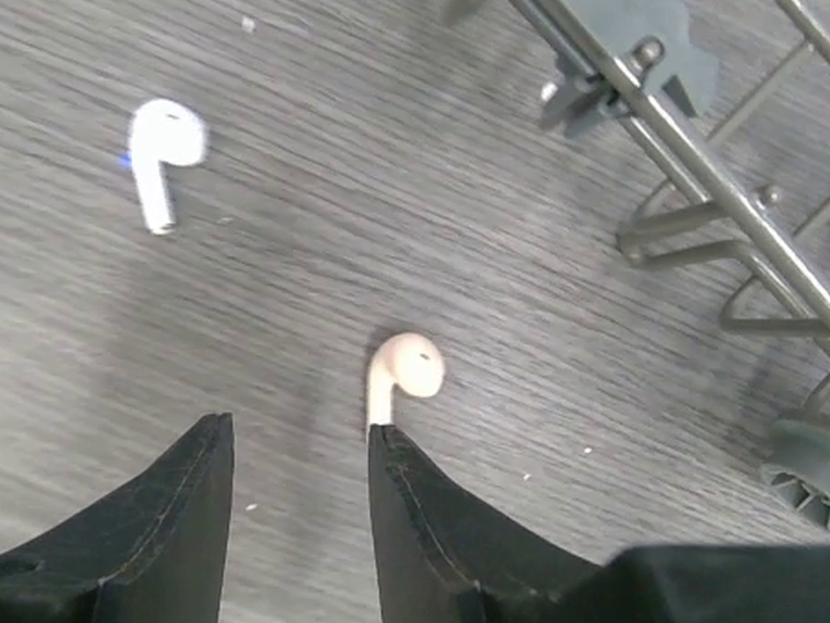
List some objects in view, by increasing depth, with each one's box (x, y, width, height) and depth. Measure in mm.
- white wireless earbud: [128, 99, 79, 136], 171 mm
- white wireless earbud: [366, 333, 79, 94], 178 mm

